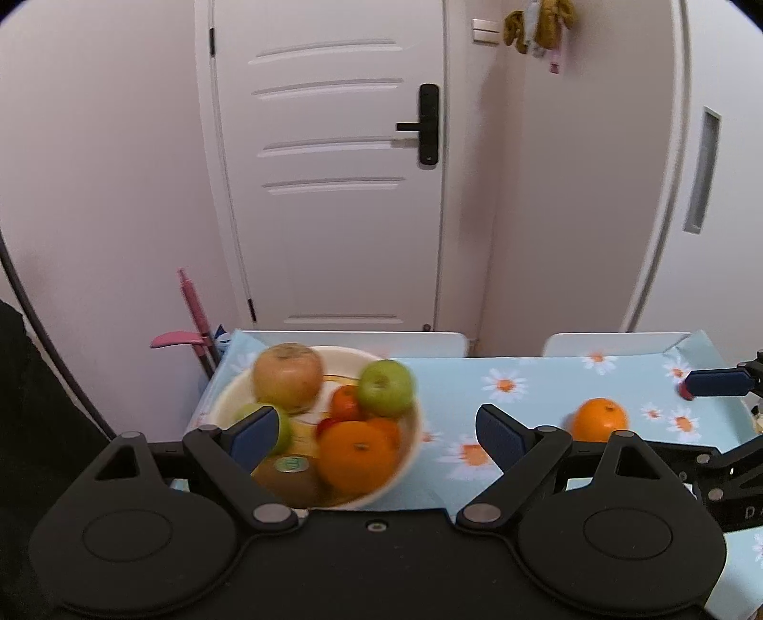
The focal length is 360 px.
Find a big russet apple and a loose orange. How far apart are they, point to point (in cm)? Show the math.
Big russet apple: at (288, 377), depth ≈ 31.8 cm
Loose orange: at (600, 420), depth ≈ 28.1 cm
Gap in the image plane ≈ 29.5 cm
Depth gap = 31.8 - 28.1 = 3.7 cm
Distance = √(gap in the image plane² + depth gap²) = √(29.5² + 3.7²) = 29.7 cm
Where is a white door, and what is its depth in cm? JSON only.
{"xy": [329, 181], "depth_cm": 113.4}
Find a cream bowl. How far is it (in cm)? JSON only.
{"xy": [409, 457], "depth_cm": 27.7}
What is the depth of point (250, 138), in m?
1.03
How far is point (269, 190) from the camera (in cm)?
114.9
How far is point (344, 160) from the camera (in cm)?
108.7
